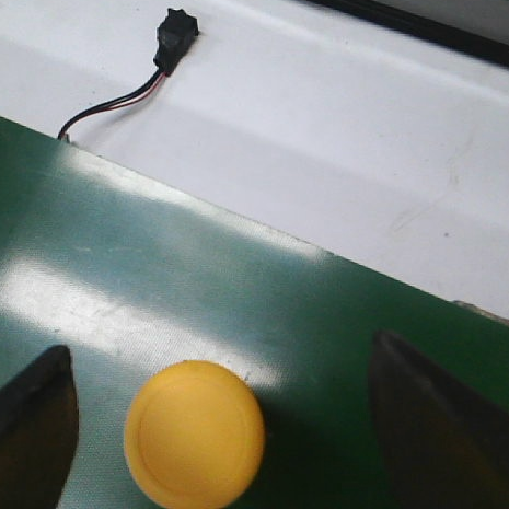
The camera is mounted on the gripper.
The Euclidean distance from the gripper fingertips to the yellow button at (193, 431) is 0.027m.
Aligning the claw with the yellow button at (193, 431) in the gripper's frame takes 0.009m to the left and 0.023m down.
